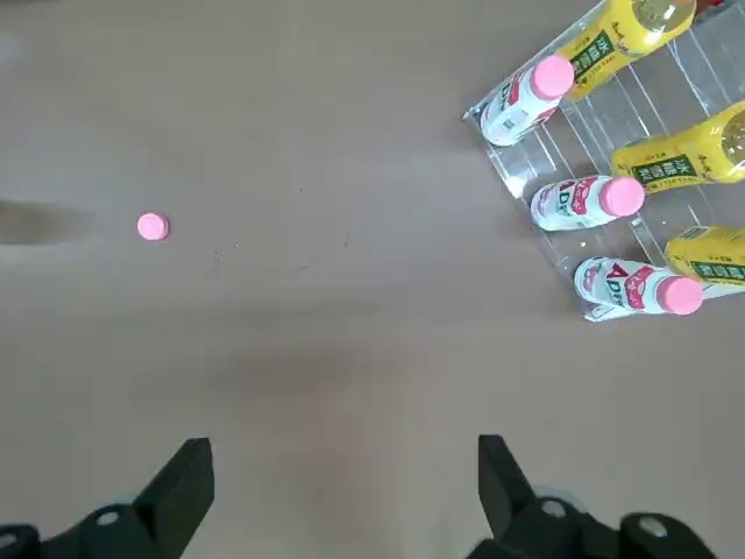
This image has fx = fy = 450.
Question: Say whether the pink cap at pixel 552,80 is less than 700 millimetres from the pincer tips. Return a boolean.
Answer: true

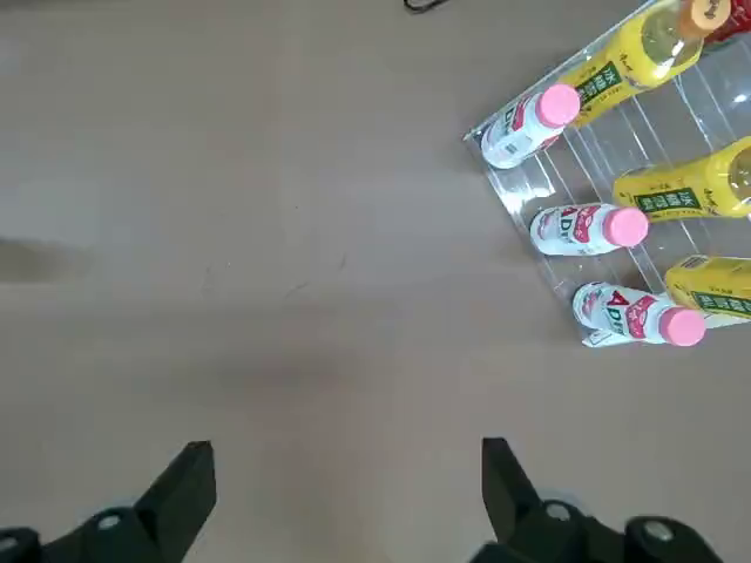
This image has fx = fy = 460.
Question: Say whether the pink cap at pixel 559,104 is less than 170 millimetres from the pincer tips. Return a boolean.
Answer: false

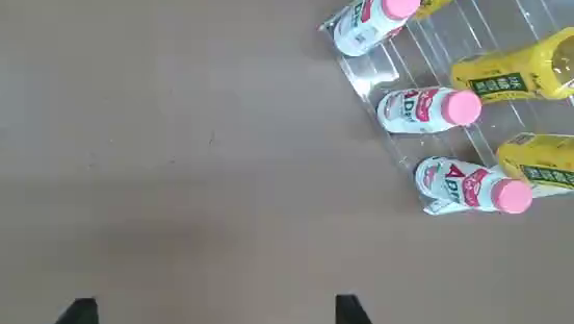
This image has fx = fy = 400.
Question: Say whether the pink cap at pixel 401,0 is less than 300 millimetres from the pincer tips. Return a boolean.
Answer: false

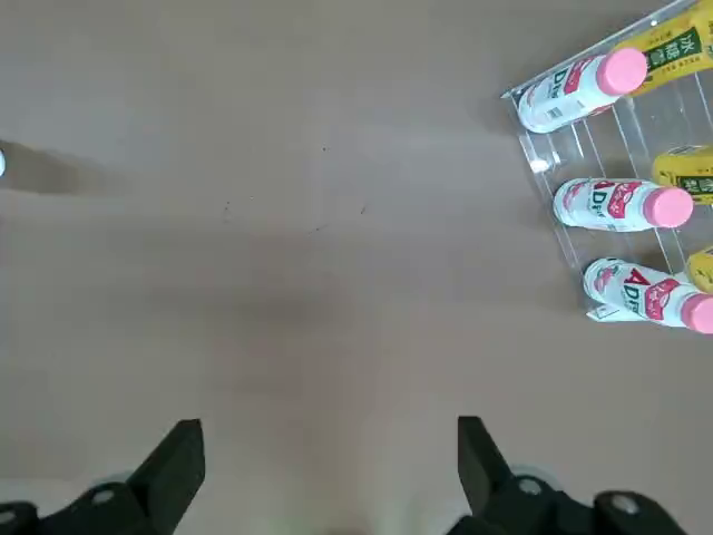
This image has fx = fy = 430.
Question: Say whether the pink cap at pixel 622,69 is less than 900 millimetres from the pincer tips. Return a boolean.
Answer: true

